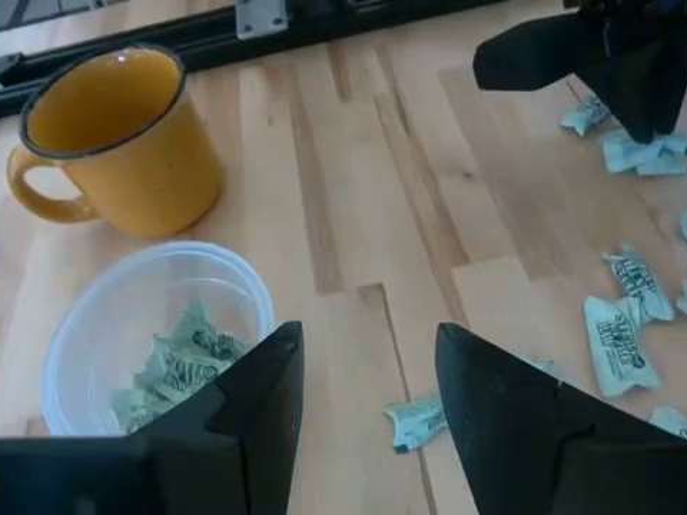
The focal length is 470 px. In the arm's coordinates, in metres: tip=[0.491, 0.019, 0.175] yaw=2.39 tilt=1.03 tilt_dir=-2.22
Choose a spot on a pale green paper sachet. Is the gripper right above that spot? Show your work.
Pale green paper sachet: pixel (626, 371)
Spot straight below the gripper: (404, 493)
Offset right in the image ≈ 0.119 m
Offset up in the image ≈ 0.050 m
Image right, in the arm's axes = (cos(yaw), sin(yaw)) = (cos(2.39), sin(2.39)) = (-0.731, 0.683)
Image up, in the arm's axes = (-sin(yaw), cos(yaw)) = (-0.683, -0.731)
Move = offset right × image right + offset up × image up = 0.119 × (-0.731, 0.683) + 0.050 × (-0.683, -0.731) = (-0.121, 0.045) m
Goal = tip + move = (0.491, 0.019) + (-0.121, 0.045) = (0.370, 0.064) m
Distance to move = √((-0.121)² + 0.045²) = 0.129 m
Lined up (within 0.02 m)? 0.129 ≥ 0.02, so no
